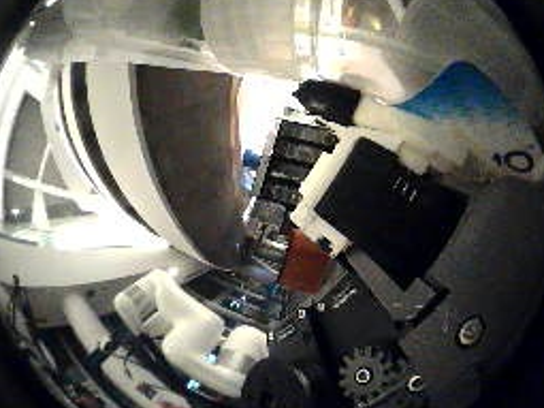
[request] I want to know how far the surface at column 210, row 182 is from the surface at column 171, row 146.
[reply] 3.3 ft
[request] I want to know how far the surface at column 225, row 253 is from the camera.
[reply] 12.8 ft
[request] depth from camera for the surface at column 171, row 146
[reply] 5.0 ft
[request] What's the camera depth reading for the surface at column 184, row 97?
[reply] 4.5 ft
